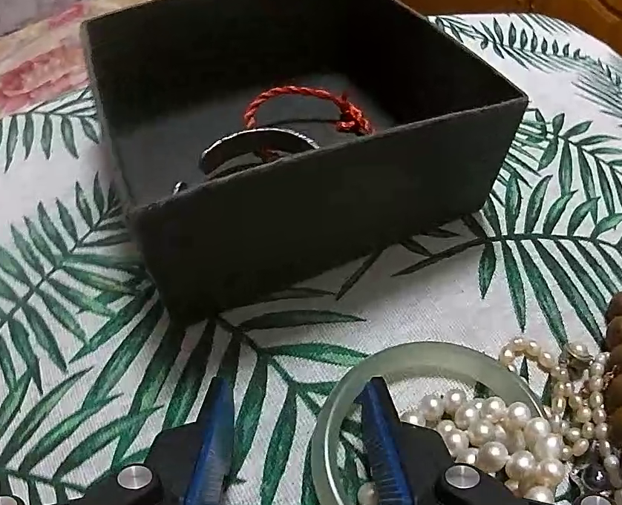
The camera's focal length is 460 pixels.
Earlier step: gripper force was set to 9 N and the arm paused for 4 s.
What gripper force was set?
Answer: The gripper force was set to 9 N.
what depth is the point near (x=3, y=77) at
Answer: ~82.0cm.
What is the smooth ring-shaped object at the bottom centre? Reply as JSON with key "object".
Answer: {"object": "pale green bangle"}
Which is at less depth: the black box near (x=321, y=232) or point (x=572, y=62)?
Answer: The black box near (x=321, y=232).
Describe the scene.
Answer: An open black box sits on a white cloth printed with green leaves, with a red braided cord and a curved silvery piece inside it. In front of it are a pale green bangle and a pile of white beads that look like pearls. The two jaws of a gripper reach in from the bottom edge.
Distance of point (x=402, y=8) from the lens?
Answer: ~17.1cm.
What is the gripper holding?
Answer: Nothing; its jaws are open.
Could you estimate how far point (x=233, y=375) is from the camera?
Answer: ~13.2cm.
